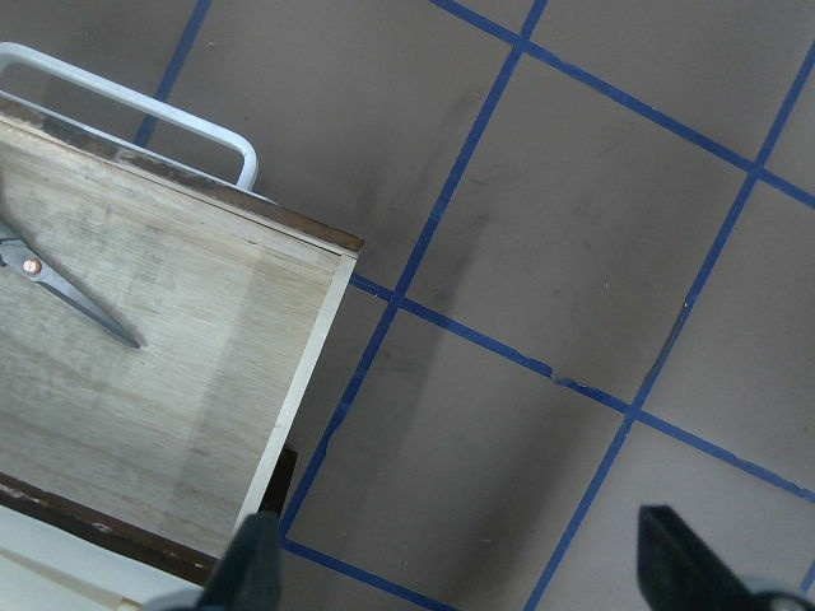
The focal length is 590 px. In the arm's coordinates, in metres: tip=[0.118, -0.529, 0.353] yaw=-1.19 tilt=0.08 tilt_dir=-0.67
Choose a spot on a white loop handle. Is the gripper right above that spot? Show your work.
White loop handle: pixel (13, 54)
Where the gripper would land: (397, 351)
Offset right in the image ≈ -0.225 m
Offset up in the image ≈ 0.200 m
Image right, in the arm's axes = (cos(yaw), sin(yaw)) = (cos(-1.19), sin(-1.19)) = (0.372, -0.928)
Image up, in the arm's axes = (-sin(yaw), cos(yaw)) = (0.928, 0.372)
Move = offset right · image right + offset up · image up = -0.225 · (0.372, -0.928) + 0.200 · (0.928, 0.372) = (0.102, 0.283) m
New position = tip + move = (0.118, -0.529) + (0.102, 0.283) = (0.220, -0.246) m
Distance to move = √(0.102² + 0.283²) = 0.301 m
Lined up (within 0.02 m)? 0.301 ≥ 0.02, so no
